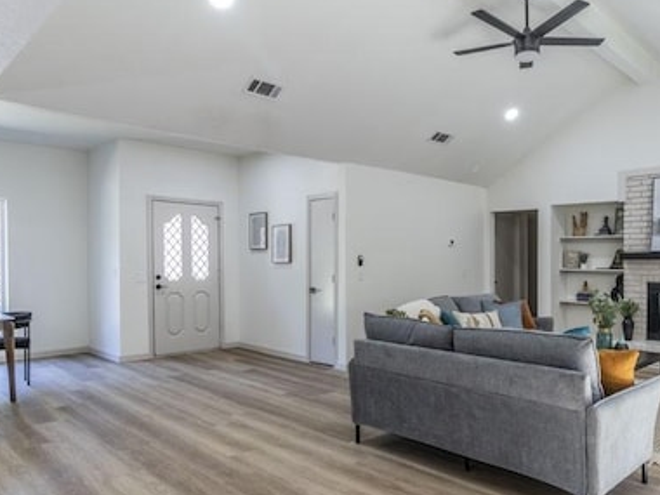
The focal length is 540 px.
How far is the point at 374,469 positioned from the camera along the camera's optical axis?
3.30 metres

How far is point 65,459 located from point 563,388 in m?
3.20

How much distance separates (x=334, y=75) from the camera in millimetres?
4842

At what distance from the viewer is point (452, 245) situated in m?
7.50

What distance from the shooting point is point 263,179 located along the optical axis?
773 cm

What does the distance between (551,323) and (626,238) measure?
173 centimetres

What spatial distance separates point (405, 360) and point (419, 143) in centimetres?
354

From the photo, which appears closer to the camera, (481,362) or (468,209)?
(481,362)

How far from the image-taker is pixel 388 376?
3.51m

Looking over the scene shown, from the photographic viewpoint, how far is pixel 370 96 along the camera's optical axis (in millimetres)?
5242

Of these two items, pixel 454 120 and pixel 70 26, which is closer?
pixel 70 26

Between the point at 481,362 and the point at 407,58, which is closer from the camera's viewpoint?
the point at 481,362

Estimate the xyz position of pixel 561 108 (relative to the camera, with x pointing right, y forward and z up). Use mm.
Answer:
(2946, 6553, 1759)

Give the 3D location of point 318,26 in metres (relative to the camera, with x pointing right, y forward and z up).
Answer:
(-0.07, 4.20, 1.68)

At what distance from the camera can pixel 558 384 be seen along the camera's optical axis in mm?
2579

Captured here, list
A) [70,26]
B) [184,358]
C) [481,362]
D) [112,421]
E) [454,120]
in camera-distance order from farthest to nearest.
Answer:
[184,358] → [454,120] → [112,421] → [70,26] → [481,362]

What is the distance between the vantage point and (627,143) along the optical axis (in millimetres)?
6424

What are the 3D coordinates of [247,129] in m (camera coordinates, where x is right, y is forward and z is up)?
(-0.78, 5.41, 1.15)

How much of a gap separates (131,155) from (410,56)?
13.3 ft

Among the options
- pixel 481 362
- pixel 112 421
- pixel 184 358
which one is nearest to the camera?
pixel 481 362

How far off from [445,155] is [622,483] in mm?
4585

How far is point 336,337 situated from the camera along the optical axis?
20.9ft

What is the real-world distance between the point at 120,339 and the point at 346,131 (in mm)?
3907
